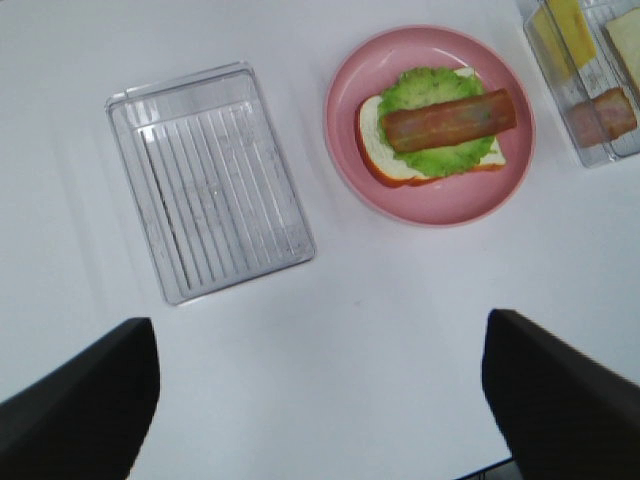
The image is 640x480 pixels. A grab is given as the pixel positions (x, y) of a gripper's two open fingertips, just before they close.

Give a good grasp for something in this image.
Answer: [[153, 80], [172, 121]]

